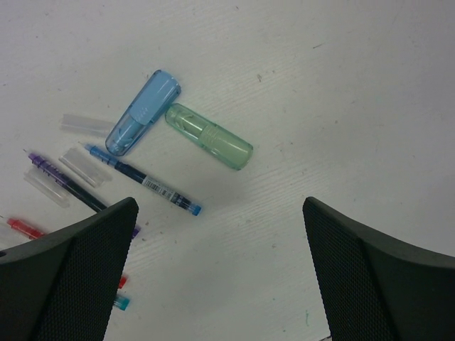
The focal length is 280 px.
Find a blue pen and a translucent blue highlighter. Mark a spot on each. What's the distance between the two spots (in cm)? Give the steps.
Blue pen: at (147, 181), depth ~ 24.6 cm
Translucent blue highlighter: at (153, 99), depth ~ 23.5 cm
Offset across the image ~ 7.0 cm
Depth offset = 24.6 - 23.5 = 1.1 cm
Total distance = sqrt(offset across the image**2 + depth offset**2) = sqrt(7.0**2 + 1.1**2) = 7.1 cm
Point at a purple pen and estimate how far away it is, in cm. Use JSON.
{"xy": [51, 170], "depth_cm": 24.2}
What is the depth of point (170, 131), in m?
0.25
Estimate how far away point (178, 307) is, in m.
0.27
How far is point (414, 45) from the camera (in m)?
0.27
